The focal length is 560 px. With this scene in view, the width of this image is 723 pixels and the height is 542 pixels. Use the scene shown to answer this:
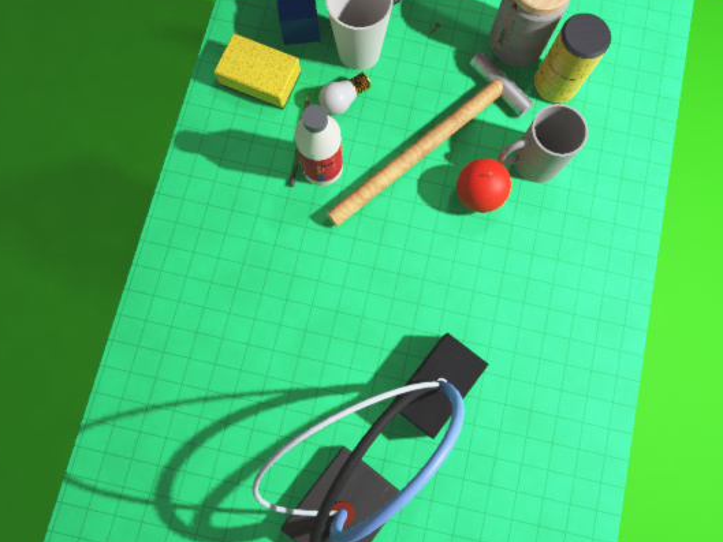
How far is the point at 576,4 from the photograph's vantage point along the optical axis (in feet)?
2.88

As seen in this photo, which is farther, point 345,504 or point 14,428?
point 14,428

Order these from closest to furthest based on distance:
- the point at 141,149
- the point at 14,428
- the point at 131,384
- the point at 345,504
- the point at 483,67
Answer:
the point at 345,504 < the point at 131,384 < the point at 483,67 < the point at 14,428 < the point at 141,149

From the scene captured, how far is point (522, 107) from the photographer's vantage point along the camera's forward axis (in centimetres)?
81.4

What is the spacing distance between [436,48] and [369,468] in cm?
61.8

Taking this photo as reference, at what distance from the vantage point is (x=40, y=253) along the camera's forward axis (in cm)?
158.6

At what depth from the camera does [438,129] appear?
2.641 feet

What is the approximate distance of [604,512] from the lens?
71.6cm

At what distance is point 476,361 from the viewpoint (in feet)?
2.32

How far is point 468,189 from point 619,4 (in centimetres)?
41.9

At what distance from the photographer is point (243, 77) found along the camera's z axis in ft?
2.65

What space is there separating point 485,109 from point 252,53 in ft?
1.14

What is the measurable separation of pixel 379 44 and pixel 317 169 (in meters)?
0.21

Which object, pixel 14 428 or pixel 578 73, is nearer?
pixel 578 73

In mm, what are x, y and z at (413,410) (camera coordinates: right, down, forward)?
(65, 175, 694)

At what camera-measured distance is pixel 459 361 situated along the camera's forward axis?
0.71 metres

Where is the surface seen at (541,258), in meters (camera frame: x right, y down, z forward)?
(0.256, -0.017, 0.790)
